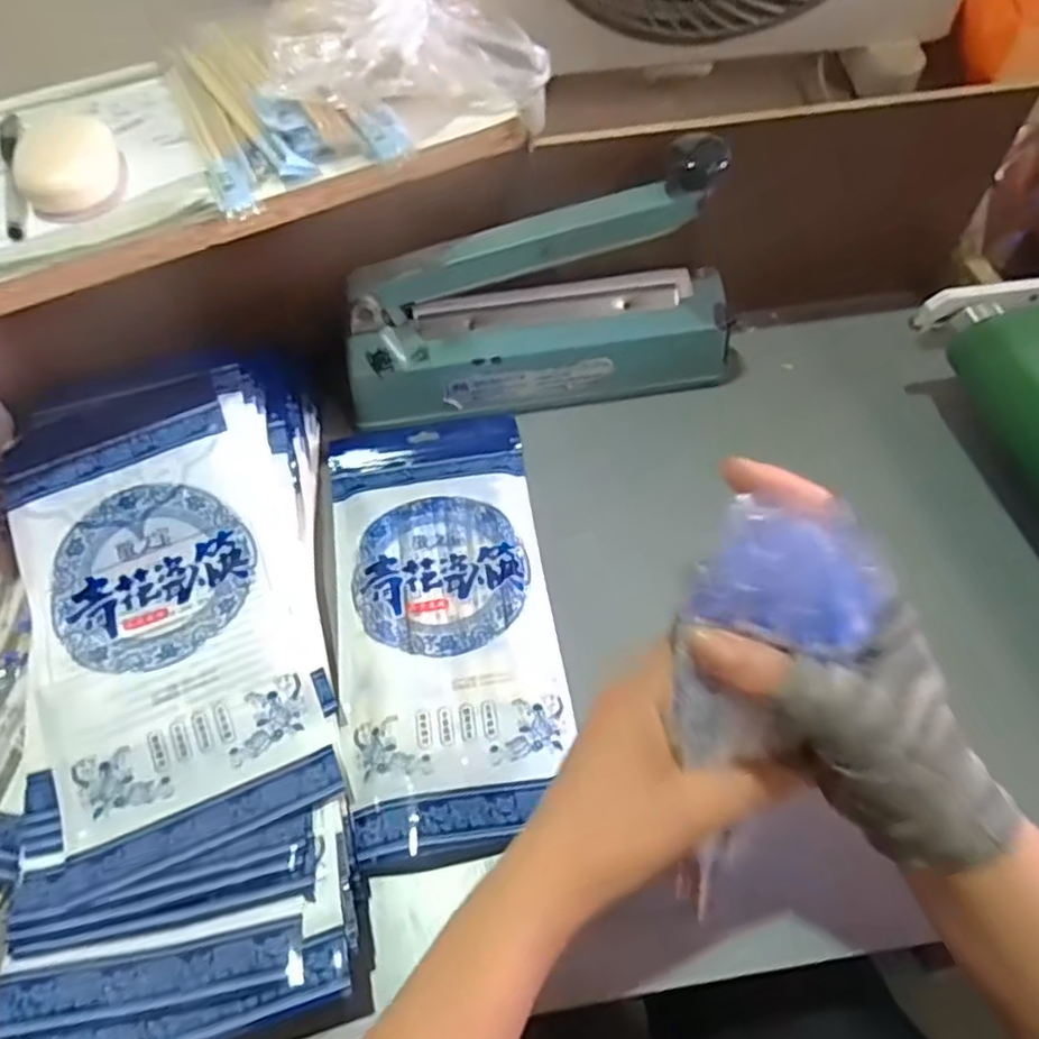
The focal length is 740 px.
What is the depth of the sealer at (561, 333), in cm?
55.5
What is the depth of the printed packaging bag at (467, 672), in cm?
49.5
